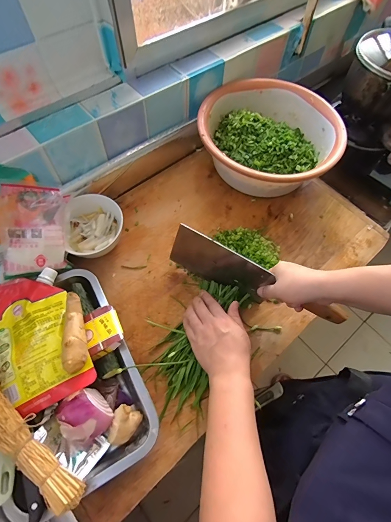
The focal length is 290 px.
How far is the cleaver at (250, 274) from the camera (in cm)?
47.3
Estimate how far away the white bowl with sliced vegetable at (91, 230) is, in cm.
52.7
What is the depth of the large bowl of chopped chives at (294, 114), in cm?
61.7
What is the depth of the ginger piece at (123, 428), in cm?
39.0
